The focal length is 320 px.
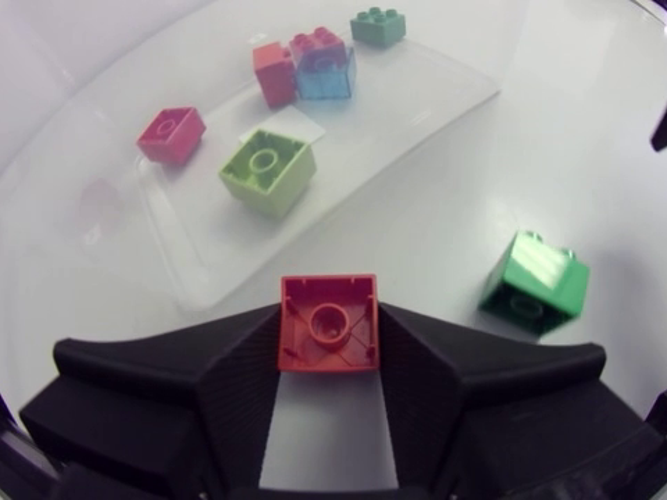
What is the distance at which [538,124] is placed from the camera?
15.0cm

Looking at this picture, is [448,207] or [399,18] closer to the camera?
[448,207]

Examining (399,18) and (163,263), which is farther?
(399,18)

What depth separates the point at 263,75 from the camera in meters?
0.162

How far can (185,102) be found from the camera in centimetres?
21.5

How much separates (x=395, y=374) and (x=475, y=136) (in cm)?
13.4

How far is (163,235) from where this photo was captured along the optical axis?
15.5 cm

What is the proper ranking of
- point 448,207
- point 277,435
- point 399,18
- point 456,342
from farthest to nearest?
point 399,18 → point 448,207 → point 277,435 → point 456,342

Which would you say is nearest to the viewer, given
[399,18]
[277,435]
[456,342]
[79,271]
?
[456,342]

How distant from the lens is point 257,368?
72mm

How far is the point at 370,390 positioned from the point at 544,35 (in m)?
0.330

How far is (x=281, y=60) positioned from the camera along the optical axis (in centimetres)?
15.6

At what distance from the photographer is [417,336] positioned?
0.065 metres

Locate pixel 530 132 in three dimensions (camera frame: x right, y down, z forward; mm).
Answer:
(115, -66, 147)

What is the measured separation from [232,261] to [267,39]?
229 mm

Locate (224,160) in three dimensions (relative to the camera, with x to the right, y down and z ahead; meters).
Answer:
(-0.064, -0.052, 0.172)

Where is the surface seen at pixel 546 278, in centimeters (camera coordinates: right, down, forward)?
(6.7, 1.0, 8.3)

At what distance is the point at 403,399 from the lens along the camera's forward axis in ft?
0.233

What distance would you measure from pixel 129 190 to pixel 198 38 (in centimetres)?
24.3

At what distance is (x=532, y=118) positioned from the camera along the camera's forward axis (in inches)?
5.98

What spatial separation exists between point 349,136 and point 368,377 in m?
0.121

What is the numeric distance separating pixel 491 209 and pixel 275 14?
1.047 ft

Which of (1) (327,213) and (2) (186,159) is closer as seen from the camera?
(1) (327,213)
